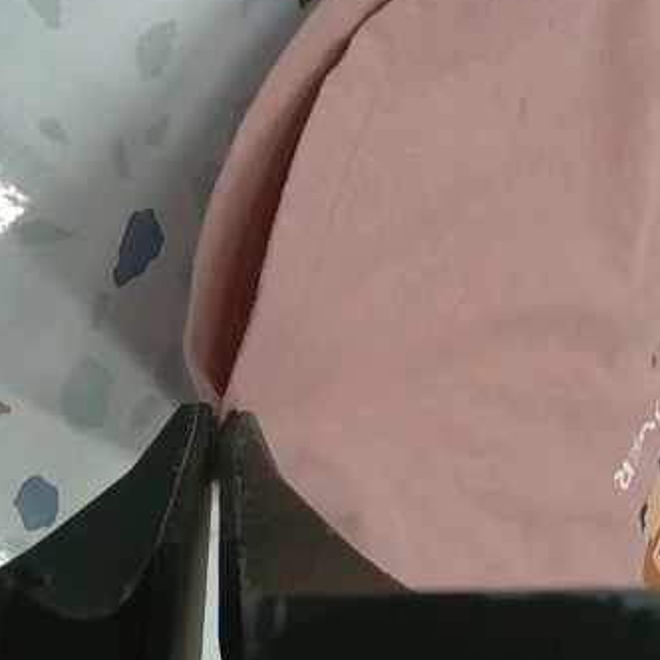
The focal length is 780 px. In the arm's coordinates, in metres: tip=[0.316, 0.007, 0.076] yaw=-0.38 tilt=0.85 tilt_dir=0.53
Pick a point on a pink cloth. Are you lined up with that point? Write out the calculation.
Pink cloth: pixel (539, 267)
Spot straight below the gripper: (74, 342)
Gap right in the image ≈ 0.190 m
Gap up in the image ≈ 0.004 m
Image right, in the arm's axes = (cos(yaw), sin(yaw)) = (cos(-0.38), sin(-0.38)) = (0.929, -0.371)
Image up, in the arm's axes = (-sin(yaw), cos(yaw)) = (0.371, 0.929)
Move = gap right × image right + gap up × image up = 0.190 × (0.929, -0.371) + 0.004 × (0.371, 0.929) = (0.178, -0.067) m
Goal = tip + move = (0.316, 0.007) + (0.178, -0.067) = (0.494, -0.060) m
Length of the move = √(0.178² + (-0.067)²) = 0.190 m
Lined up (within 0.02 m)? 0.190 ≥ 0.02, so no
